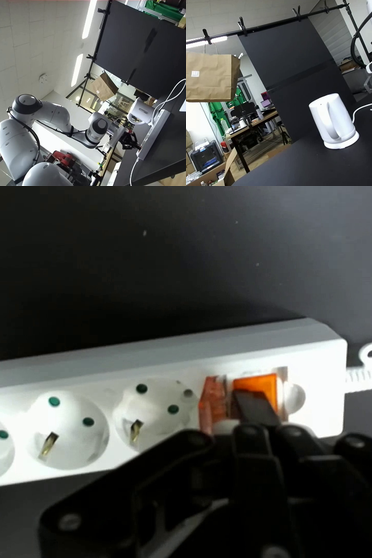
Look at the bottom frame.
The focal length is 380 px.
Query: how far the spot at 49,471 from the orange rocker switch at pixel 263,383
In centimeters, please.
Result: I'd say 10.4 cm.
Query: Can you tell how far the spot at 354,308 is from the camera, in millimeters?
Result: 191 mm or so.
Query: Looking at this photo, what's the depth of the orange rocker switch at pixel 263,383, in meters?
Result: Around 0.164 m.
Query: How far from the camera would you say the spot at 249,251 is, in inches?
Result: 6.9 in, roughly.
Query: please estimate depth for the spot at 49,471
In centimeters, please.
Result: Roughly 17.2 cm from the viewpoint.
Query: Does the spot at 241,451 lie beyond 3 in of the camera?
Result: yes
